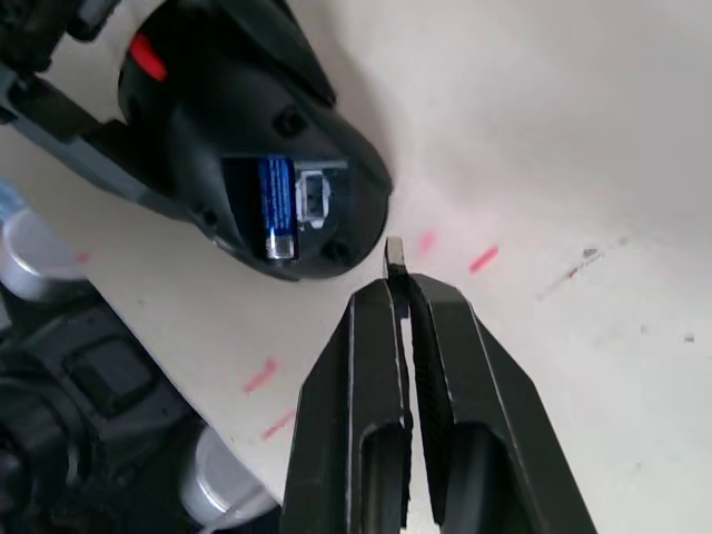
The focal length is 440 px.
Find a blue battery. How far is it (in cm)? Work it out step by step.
Location: (275, 171)
Edges: (275, 158), (282, 259)
Span in the image = √((282 − 275)² + (259 − 158)²) = 101 px
Physical span ≈ 3.2 cm
Depth = focal length × physical span / span in the image = 440 × 3.2 / 101 = 13.9 cm
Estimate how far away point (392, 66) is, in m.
0.138
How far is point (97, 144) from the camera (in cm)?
13.3
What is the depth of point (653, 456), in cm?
13.7
